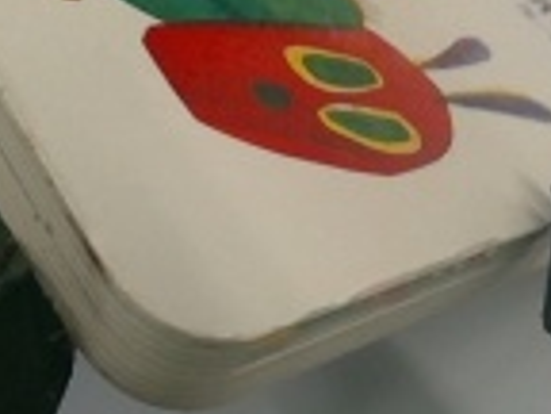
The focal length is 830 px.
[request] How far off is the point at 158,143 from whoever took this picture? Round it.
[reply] The point at 158,143 lies at roughly 9 cm from the camera.
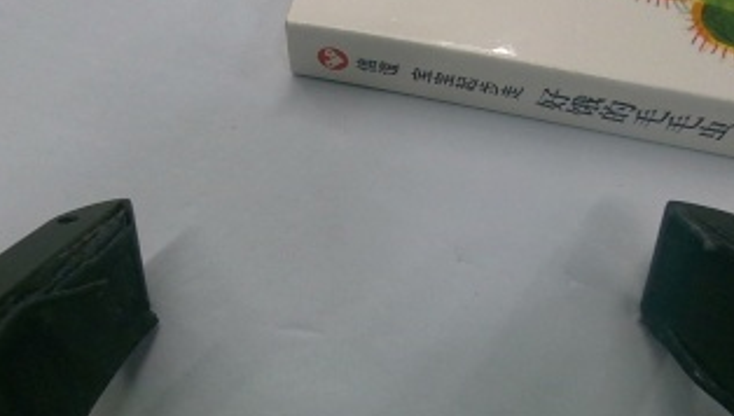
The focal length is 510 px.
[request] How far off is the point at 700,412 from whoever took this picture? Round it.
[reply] The point at 700,412 lies at roughly 9 cm from the camera.
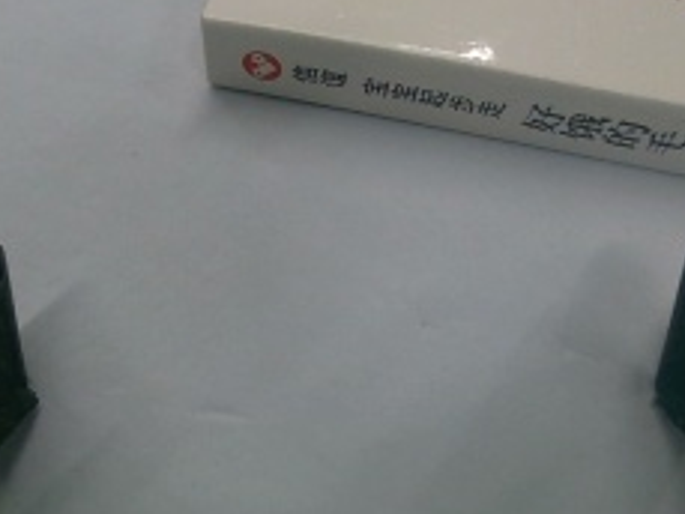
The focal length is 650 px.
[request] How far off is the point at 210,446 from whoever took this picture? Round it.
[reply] The point at 210,446 lies at roughly 9 cm from the camera.
